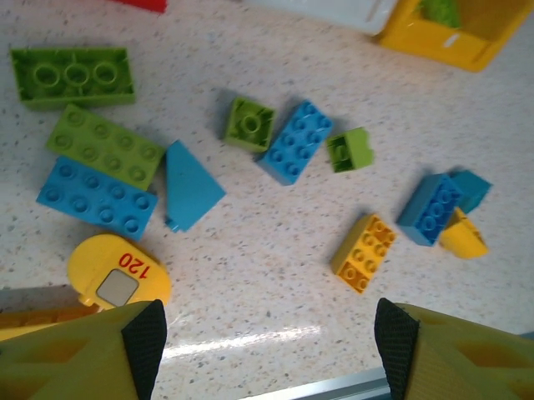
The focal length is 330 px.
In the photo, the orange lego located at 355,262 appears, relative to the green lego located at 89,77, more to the right.
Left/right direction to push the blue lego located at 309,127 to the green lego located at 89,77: left.
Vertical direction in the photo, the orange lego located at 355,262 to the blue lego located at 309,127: up.
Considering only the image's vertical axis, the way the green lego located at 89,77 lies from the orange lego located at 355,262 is up.
